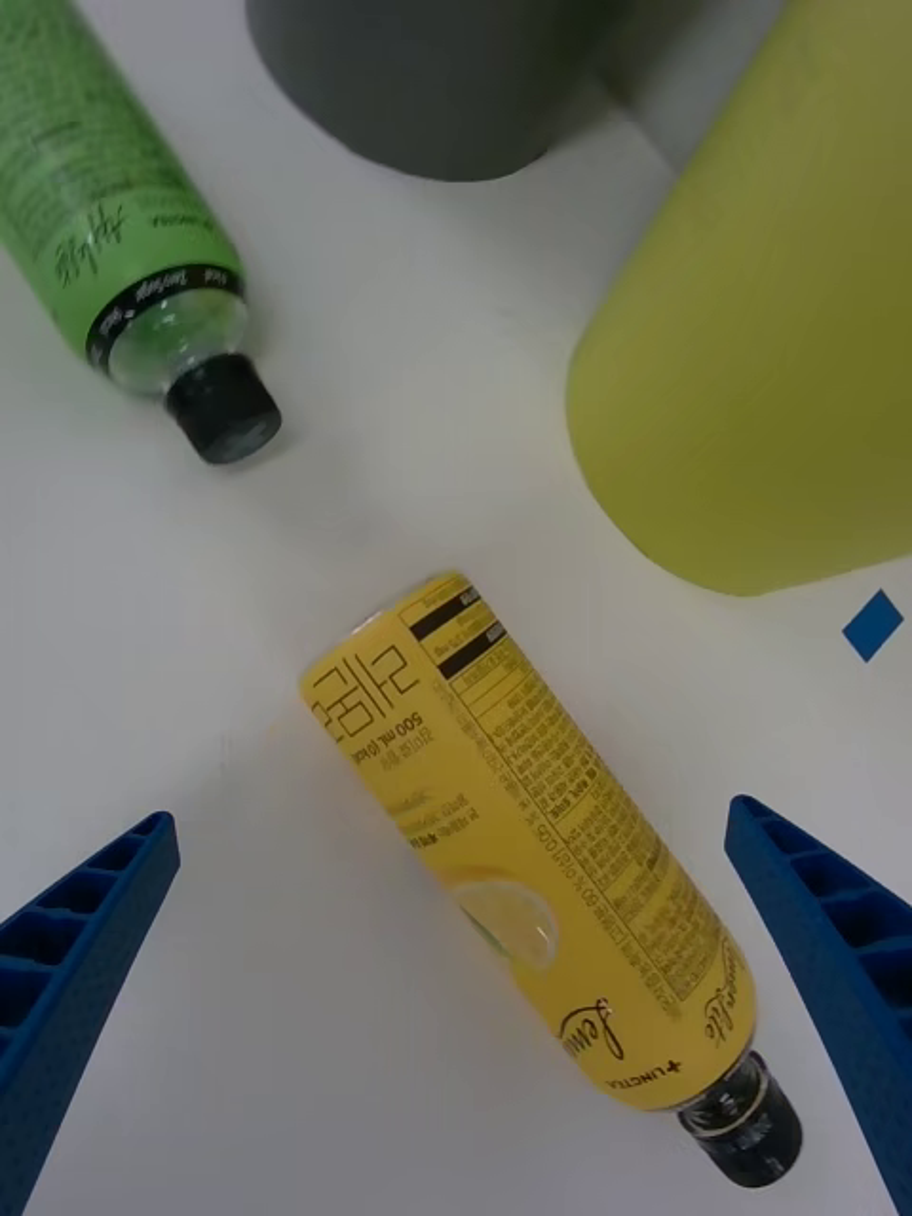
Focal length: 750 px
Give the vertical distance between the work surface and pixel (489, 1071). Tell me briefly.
It's 0.0 centimeters up.
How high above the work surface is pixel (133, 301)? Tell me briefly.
It's 5.4 centimeters up.
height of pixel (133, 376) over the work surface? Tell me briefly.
It's 3.1 centimeters up.
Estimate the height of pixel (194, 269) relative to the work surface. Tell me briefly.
It's 5.8 centimeters up.
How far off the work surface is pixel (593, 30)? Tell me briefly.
Its height is 7.5 centimeters.
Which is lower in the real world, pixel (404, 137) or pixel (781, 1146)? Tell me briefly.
It's pixel (404, 137).
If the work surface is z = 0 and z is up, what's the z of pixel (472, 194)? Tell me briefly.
Its height is 0.0 centimeters.
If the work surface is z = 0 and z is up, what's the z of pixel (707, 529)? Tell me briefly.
It's 3.9 centimeters up.
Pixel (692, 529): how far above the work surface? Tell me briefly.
Its height is 3.3 centimeters.
